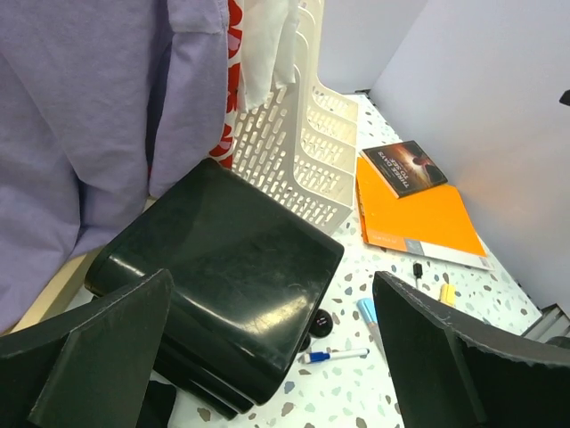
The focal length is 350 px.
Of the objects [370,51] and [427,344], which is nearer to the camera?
[427,344]

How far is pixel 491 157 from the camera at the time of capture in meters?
0.807

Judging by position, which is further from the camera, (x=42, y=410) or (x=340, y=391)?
(x=340, y=391)

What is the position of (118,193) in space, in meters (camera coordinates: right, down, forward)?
(-0.179, -0.025, 0.358)

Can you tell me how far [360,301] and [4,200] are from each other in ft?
1.608

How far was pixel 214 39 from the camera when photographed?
0.242 m

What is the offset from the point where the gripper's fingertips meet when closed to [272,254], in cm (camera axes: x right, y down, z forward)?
(-1.1, 1.4, 20.4)

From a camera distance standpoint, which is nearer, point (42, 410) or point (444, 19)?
point (42, 410)

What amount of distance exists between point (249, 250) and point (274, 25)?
0.706 feet

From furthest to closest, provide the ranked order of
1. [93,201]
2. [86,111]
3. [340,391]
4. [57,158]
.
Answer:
[340,391] → [93,201] → [57,158] → [86,111]

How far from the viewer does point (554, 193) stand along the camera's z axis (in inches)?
28.31

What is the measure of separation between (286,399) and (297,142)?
35.2cm

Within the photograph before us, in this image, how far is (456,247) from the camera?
2.459ft

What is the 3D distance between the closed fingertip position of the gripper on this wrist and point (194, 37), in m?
0.184

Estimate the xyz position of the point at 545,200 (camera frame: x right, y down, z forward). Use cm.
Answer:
(54.6, -3.6, 73.5)

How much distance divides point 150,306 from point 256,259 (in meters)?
0.220

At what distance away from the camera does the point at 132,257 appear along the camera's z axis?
29.8 centimetres

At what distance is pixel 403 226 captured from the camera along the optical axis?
0.723 meters

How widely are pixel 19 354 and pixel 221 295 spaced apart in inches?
9.83

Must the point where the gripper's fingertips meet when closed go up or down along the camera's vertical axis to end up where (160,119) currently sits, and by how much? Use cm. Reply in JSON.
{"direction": "up", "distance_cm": 10.9}

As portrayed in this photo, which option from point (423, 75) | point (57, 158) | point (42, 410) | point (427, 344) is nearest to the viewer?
point (42, 410)

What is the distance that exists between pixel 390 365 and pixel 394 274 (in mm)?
554

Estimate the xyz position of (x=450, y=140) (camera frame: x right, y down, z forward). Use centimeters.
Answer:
(40.7, -19.5, 88.1)

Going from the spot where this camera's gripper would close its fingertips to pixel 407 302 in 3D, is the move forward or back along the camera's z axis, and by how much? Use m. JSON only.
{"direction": "back", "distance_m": 0.044}

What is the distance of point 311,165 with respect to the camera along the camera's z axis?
0.628 m

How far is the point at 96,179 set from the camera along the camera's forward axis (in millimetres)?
341

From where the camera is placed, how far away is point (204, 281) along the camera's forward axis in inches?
12.21
